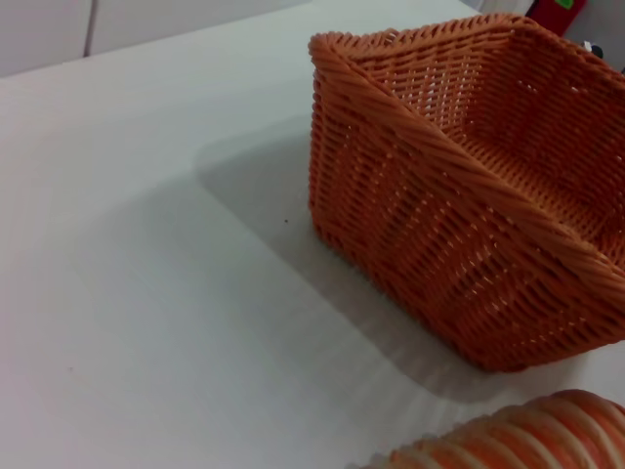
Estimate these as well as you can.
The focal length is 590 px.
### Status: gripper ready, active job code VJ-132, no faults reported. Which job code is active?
The active job code is VJ-132.

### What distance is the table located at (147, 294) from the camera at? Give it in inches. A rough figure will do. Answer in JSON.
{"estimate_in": 10}

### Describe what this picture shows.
A reddish-orange woven basket sits on a white surface, with a ridged orange object partly visible at the bottom edge.

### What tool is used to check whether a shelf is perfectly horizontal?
A spirit level

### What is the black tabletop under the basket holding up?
The surface under the basket is white, not black, and it is holding up the basket.

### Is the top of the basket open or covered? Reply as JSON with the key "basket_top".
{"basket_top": "open"}

